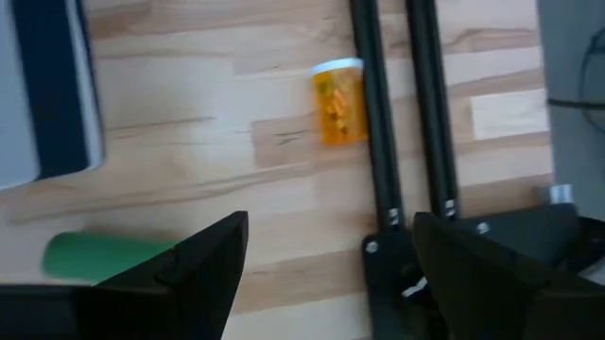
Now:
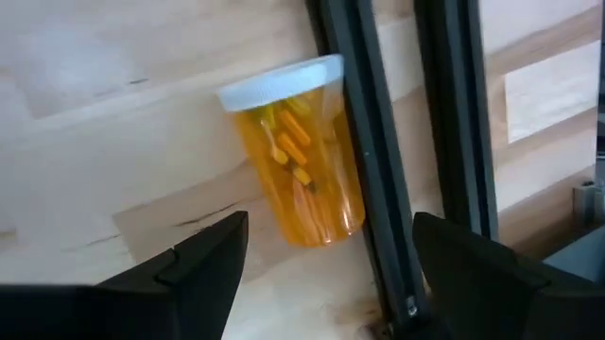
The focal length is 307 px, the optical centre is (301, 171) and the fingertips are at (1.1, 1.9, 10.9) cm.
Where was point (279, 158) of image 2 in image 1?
[330, 111]
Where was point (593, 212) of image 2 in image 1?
[548, 203]
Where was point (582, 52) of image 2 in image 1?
[530, 94]
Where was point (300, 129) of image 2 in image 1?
[341, 98]
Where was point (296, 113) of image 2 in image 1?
[341, 90]
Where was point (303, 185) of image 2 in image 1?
[340, 128]
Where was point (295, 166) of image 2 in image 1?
[337, 117]
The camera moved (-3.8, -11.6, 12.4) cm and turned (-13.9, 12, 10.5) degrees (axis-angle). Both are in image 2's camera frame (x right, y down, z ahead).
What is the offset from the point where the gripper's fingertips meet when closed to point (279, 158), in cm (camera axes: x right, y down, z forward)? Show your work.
Match in image 1: (330, 111)
Lens distortion: small
Without the rotation = (330, 111) rotated by (13.9, -12, -10.5) degrees = (245, 29)
Shift in y = 29 − 158 = -129 px
Pixels from centre = 29 − 171 = -142 px
Depth = (focal length × move down − pixels from centre × move ahead) ÷ shift = (307 × (-11.6) − (-142) × 12.4) ÷ (-129) = (-3561.2 − (-1760.8)) ÷ (-129) = -1800.4 ÷ (-129) = 14.0 cm
Right of the camera = (x − centre x) × depth ÷ focal length = (279 − 301) × 14.0 ÷ 307 = -1.0 cm
Down from the camera = (y − centre y) × depth ÷ focal length = (158 − 171) × 14.0 ÷ 307 = -0.6 cm
Offset = (right, down, depth) − fingertips = (-1.0, -0.6, 14.0) − (1.1, 1.9, 10.9) = (-2.1, -2.5, 3.1) cm
Between the fingers? no
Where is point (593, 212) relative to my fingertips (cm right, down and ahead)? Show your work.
Match in image 1: (548, 203)
Lens distortion: small
Without the rotation = (548, 203) rotated by (13.9, -12, -10.5) degrees = (455, 94)
Shift in x = 455 − 593 = -138 px
Pixels from centre = 455 − 301 = 154 px
Depth = (focal length × move right − pixels from centre × move ahead) ÷ shift = (307 × (-3.8) − 154 × 12.4) ÷ (-138) = (-1166.6 − 1909.6) ÷ (-138) = -3076.2 ÷ (-138) = 22.3 cm
Right of the camera ≈ 21.4 cm
Down from the camera ≈ 3.1 cm
Offset = (right, down, depth) − fingertips = (21.4, 3.1, 22.3) − (1.1, 1.9, 10.9) = (20.3, 1.2, 11.4) cm
Between the fingers? no
